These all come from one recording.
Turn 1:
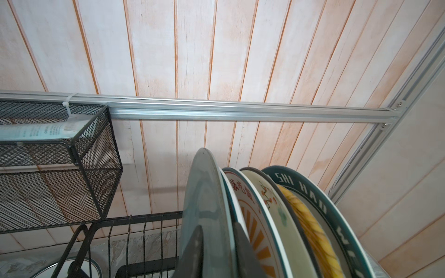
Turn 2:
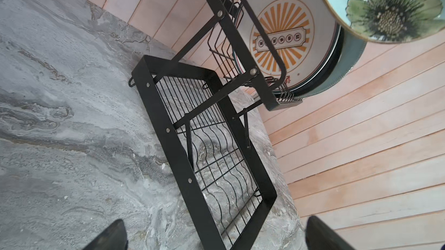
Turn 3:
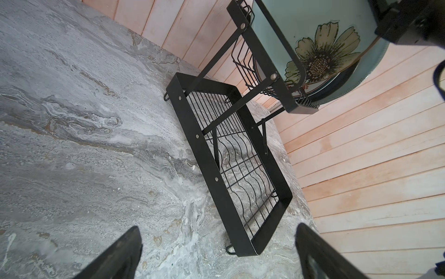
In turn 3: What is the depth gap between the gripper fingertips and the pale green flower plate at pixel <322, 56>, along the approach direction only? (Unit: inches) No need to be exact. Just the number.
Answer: 9
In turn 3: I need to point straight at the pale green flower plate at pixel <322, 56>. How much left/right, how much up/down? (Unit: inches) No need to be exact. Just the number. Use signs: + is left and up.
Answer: (-7, 4)
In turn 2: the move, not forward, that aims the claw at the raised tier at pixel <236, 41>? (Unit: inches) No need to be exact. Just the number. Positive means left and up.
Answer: (-1, 3)
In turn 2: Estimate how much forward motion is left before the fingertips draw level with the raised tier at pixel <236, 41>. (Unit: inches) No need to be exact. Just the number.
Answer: 9
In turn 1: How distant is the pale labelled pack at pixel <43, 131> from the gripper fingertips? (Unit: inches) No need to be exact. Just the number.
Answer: 10
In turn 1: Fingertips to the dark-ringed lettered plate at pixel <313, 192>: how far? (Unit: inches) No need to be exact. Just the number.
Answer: 4
